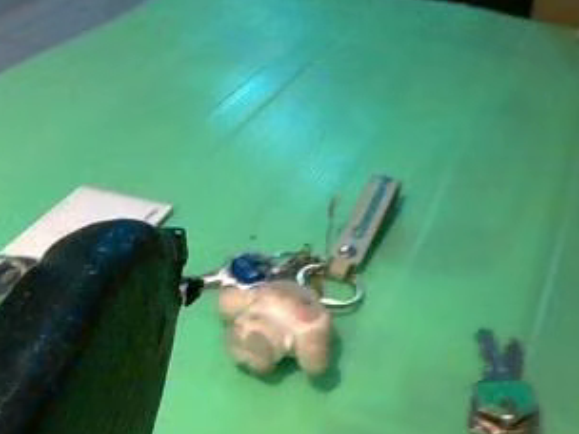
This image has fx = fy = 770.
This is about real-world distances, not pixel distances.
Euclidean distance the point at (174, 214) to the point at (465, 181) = 6 inches
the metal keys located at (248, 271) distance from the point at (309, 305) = 2 inches
